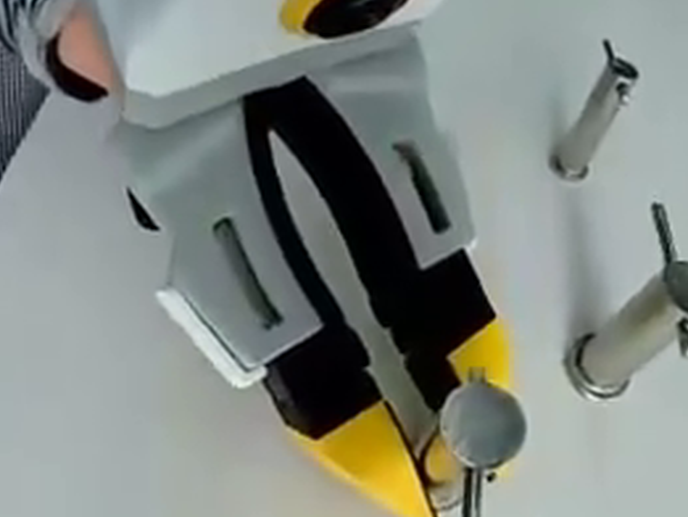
If I'm looking through this camera, how far away is the point at 578,431? (in cm) Format: JSON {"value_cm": 17.8}
How far does the camera sit from the point at 673,465? (in cm) Format: JSON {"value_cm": 17.0}
Please tell me the depth of the point at 494,325 as seen from the camera. (in cm) Format: JSON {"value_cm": 15.1}
what is distance of the point at 51,457 to the camera
(in cm) Format: JSON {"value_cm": 16.5}
does the camera sit more than 9.6cm from the point at 46,183
Format: JSON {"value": true}
how far away is the point at 673,465 from the point at 96,146
(in cm) Format: JSON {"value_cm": 27.7}
